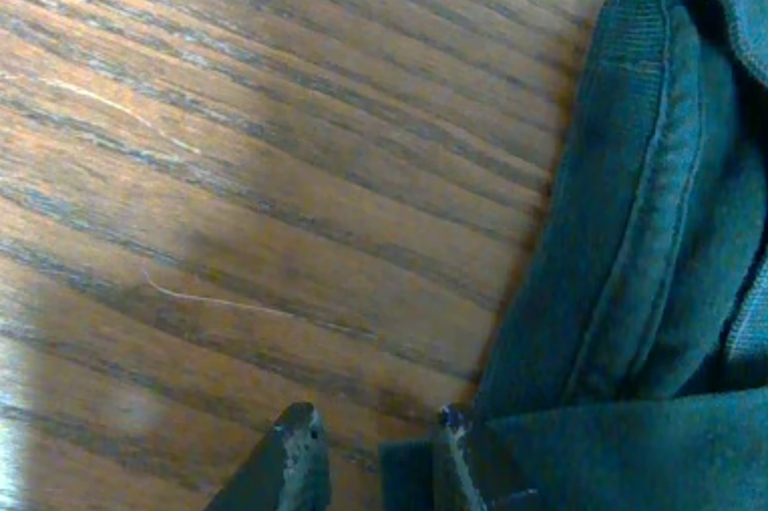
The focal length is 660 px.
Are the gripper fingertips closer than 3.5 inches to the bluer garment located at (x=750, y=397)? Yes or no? Yes.
